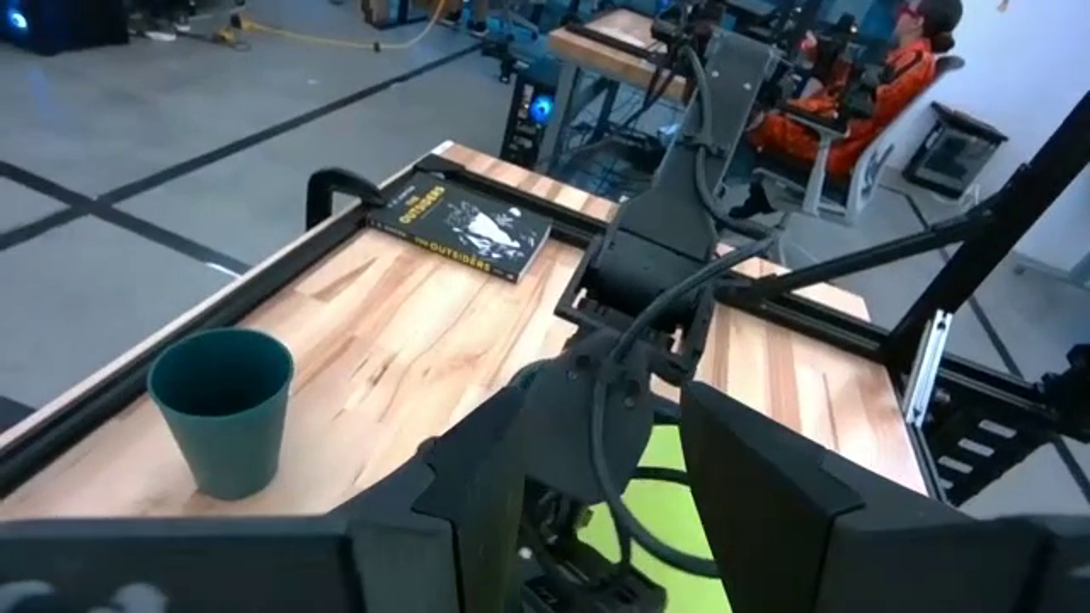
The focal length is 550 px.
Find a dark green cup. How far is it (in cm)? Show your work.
Location: (222, 373)
Opposite edges: (199, 333), (272, 475)
Size in pixels = sqrt((272 - 199)^2 + (475 - 333)^2) = 160 px
Real size: about 11.4 cm
Depth = focal length * real size / size in pixels = 550 * 11.4 / 160 = 39.2 cm
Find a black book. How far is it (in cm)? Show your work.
Location: (464, 223)
Opposite edges: (392, 198), (537, 252)
Size in pixels = sqrt((537 - 392)^2 + (252 - 198)^2) = 155 px
Real size: about 21.0 cm
Depth = focal length * real size / size in pixels = 550 * 21.0 / 155 = 74.5 cm
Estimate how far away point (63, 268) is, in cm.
161.9
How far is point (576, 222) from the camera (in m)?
0.82
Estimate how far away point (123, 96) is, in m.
2.49
